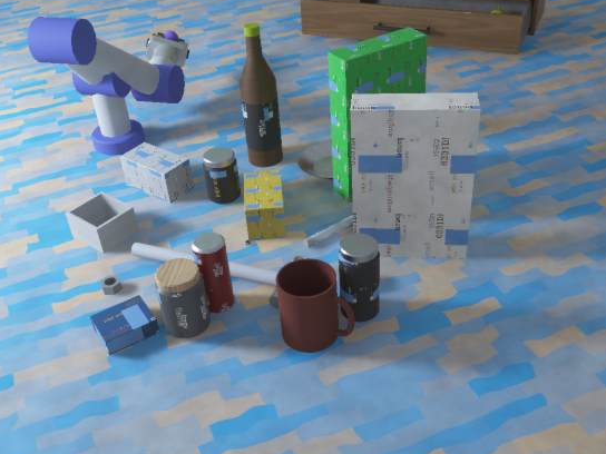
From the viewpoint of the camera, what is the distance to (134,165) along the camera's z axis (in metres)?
1.443

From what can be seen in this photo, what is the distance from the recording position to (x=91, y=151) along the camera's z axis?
1628 mm

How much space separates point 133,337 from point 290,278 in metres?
0.266

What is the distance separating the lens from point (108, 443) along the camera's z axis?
96.7 cm

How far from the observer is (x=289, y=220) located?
4.463ft

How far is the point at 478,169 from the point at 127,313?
2.525ft

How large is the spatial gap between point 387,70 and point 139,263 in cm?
56.9

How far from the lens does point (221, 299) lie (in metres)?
1.143

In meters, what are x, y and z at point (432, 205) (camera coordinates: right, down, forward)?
(0.216, -0.036, 1.177)

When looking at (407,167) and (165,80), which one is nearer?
(407,167)

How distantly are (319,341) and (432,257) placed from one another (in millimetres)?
293

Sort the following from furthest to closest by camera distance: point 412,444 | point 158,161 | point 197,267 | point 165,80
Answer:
point 165,80, point 158,161, point 197,267, point 412,444

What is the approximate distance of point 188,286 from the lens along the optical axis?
1.061m

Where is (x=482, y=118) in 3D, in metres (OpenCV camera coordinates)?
(0.415, -0.251, 1.636)

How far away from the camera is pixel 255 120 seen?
1.458 metres

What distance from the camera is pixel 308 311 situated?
102.8 cm

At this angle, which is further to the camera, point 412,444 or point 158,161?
point 158,161
